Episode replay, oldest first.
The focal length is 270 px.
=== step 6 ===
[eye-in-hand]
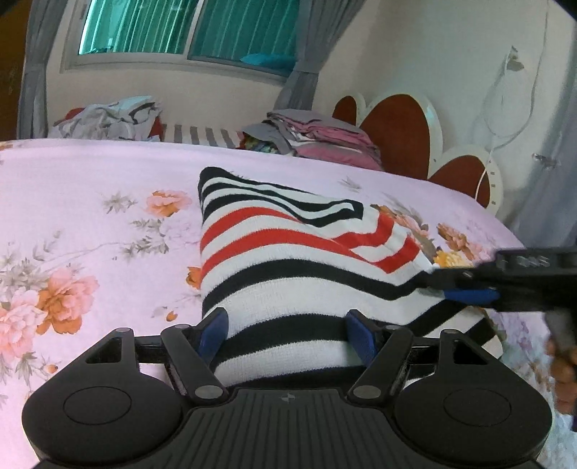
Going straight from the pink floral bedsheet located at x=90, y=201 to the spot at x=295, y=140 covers 89.1 centimetres.
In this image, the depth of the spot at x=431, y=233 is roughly 45.7 centimetres.
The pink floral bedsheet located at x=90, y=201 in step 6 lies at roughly 24.8 centimetres from the camera.
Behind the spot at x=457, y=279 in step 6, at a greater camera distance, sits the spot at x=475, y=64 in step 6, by 65.2 centimetres.
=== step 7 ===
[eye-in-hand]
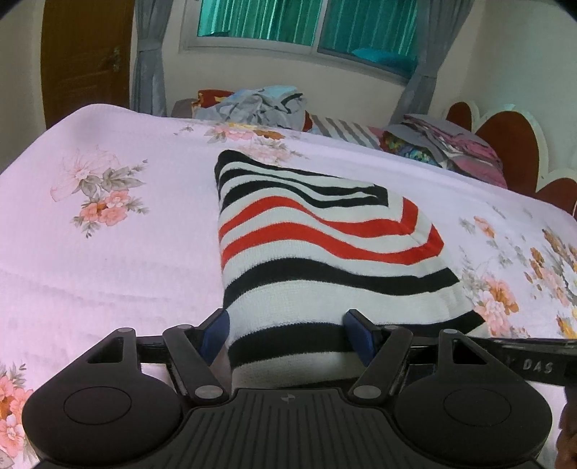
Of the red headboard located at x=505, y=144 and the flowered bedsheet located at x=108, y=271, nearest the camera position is the flowered bedsheet.
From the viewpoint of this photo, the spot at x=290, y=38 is 135.3 centimetres away.
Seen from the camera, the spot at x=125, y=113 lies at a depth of 38.7 centimetres.
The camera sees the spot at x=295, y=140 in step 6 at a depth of 101.1 centimetres.
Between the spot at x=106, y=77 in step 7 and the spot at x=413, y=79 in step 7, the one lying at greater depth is the spot at x=413, y=79 in step 7.
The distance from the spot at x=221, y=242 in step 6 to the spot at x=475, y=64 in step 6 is 146.4 centimetres.
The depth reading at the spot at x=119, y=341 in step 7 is 8.1 centimetres.
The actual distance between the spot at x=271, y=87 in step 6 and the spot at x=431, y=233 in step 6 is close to 163.3 centimetres.
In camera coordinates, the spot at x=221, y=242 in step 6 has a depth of 19.6 centimetres.
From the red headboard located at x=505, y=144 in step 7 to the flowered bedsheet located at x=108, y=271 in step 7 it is 189.3 centimetres.
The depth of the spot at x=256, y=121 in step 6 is 169.9 centimetres.
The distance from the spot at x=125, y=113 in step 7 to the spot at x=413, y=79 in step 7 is 189.5 centimetres.
